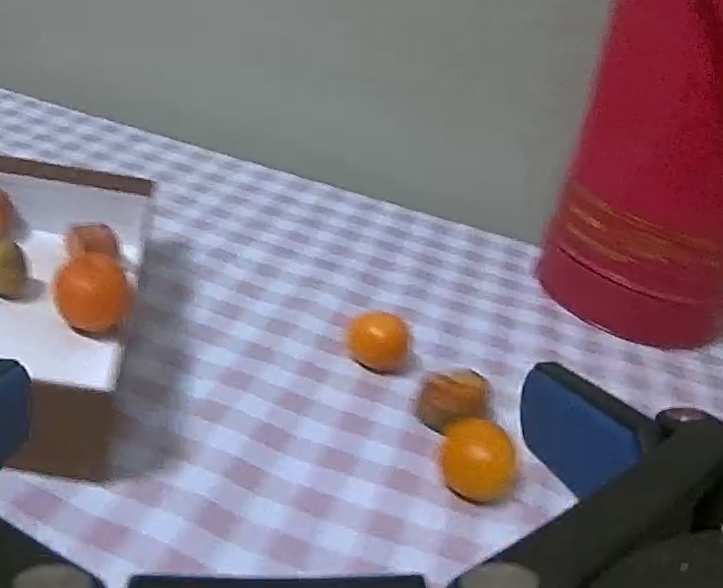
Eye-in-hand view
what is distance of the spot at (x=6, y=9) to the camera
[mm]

About 686 mm.

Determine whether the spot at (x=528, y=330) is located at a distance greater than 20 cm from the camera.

Yes.

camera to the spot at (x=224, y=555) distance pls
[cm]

About 26.2 cm.

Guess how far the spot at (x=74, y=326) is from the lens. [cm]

About 35.1 cm.

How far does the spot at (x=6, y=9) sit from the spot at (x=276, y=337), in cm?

About 53.1 cm.

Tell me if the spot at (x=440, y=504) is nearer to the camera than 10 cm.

No.

